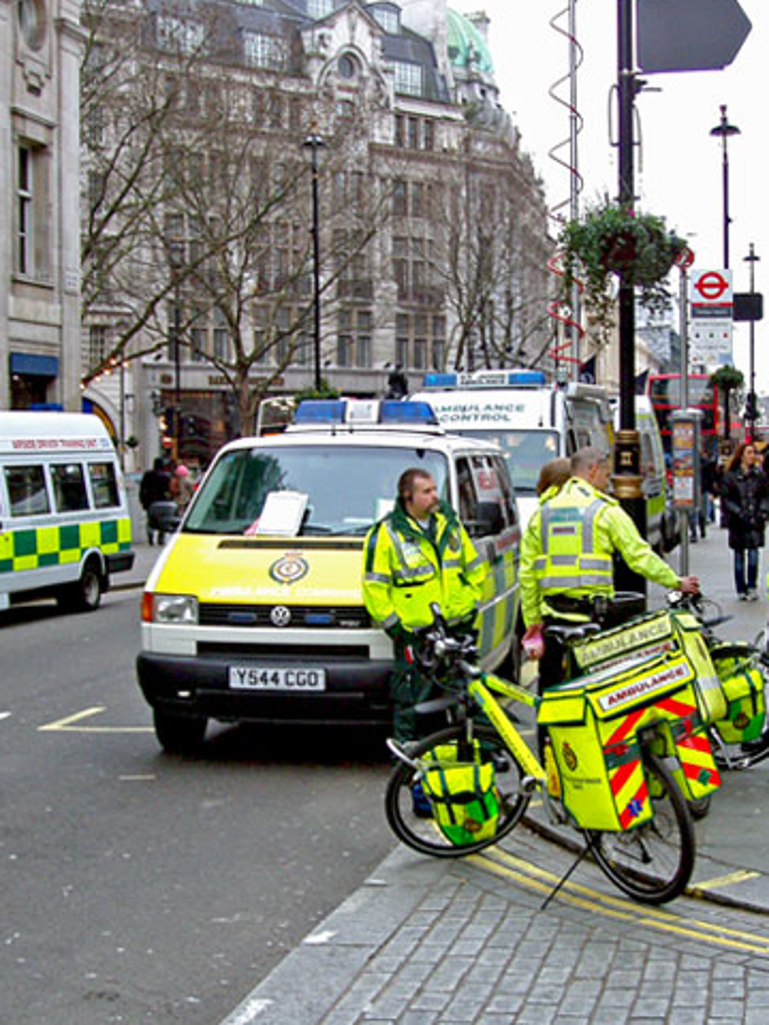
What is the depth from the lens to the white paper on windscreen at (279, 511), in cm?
995.3
